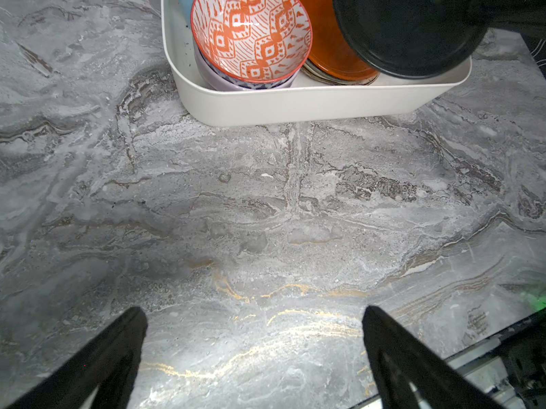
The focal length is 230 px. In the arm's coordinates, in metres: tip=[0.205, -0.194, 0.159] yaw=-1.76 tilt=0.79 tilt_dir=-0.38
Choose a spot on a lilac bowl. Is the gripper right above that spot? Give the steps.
Lilac bowl: pixel (216, 81)
Going straight down, the gripper lands at: (224, 290)
Error right in the picture: about -0.020 m
Error up in the picture: about 0.179 m
Picture right, in the arm's axes = (cos(yaw), sin(yaw)) = (cos(-1.76), sin(-1.76)) = (-0.188, -0.982)
Picture up, in the arm's axes = (-sin(yaw), cos(yaw)) = (0.982, -0.188)
Move = error right * picture right + error up * picture up = -0.020 * (-0.188, -0.982) + 0.179 * (0.982, -0.188) = (0.180, -0.014) m
Goal = tip + move = (0.205, -0.194) + (0.180, -0.014) = (0.385, -0.208) m
Length of the move = sqrt(0.180^2 + (-0.014)^2) = 0.181 m
Lined up (within 0.02 m)? 0.181 >= 0.02, so no
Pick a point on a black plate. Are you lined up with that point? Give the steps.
Black plate: pixel (409, 39)
Going straight down, the gripper lands at: (224, 290)
Error right in the picture: about 0.164 m
Error up in the picture: about 0.221 m
Picture right, in the arm's axes = (cos(yaw), sin(yaw)) = (cos(-1.76), sin(-1.76)) = (-0.188, -0.982)
Picture up, in the arm's axes = (-sin(yaw), cos(yaw)) = (0.982, -0.188)
Move = error right * picture right + error up * picture up = 0.164 * (-0.188, -0.982) + 0.221 * (0.982, -0.188) = (0.186, -0.203) m
Goal = tip + move = (0.205, -0.194) + (0.186, -0.203) = (0.391, -0.397) m
Length of the move = sqrt(0.186^2 + (-0.203)^2) = 0.275 m
Lined up (within 0.02 m)? 0.275 >= 0.02, so no
